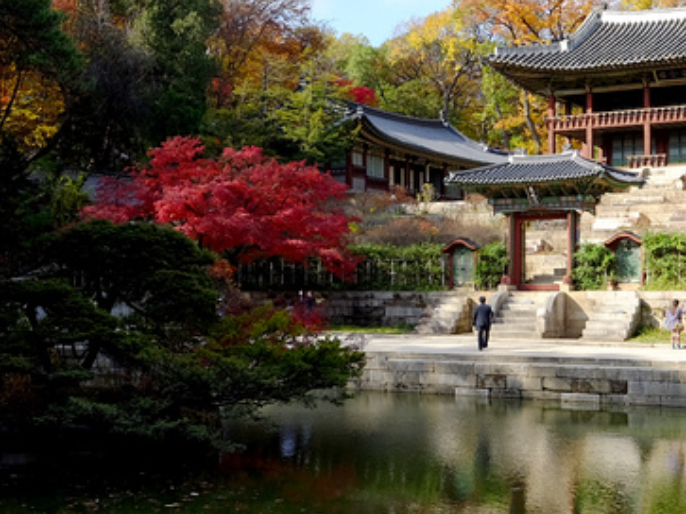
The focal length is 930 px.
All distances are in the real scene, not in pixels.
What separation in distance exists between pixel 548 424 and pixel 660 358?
14.6 feet

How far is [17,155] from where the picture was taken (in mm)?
26730

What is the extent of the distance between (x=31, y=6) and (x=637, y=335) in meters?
15.5

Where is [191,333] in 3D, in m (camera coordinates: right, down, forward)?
(-1.84, 0.93, 11.40)

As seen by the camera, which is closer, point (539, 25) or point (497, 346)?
point (497, 346)

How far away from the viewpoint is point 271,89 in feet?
112

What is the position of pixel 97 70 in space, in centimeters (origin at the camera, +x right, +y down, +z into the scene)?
(-767, -584, 2894)

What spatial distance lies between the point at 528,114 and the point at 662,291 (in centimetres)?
2051

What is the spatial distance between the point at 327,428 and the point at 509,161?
14.1 m

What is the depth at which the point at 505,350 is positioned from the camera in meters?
18.9

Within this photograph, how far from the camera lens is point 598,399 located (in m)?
15.8

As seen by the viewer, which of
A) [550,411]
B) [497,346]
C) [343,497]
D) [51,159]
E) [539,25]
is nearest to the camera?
[343,497]

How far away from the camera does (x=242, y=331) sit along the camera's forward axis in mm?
11521

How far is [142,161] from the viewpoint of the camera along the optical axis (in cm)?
3014

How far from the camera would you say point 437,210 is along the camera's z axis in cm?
3252

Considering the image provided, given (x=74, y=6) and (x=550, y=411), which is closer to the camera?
(x=550, y=411)

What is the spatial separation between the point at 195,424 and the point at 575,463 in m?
4.53

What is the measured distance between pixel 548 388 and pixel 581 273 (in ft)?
26.3

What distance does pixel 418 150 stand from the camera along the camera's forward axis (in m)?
37.2

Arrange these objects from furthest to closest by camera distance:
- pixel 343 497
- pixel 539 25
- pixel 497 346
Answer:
pixel 539 25 → pixel 497 346 → pixel 343 497

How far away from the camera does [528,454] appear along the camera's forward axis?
11770mm

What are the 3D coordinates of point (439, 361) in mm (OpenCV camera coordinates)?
(1824, 1968, 17519)

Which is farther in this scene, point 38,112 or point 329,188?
point 38,112
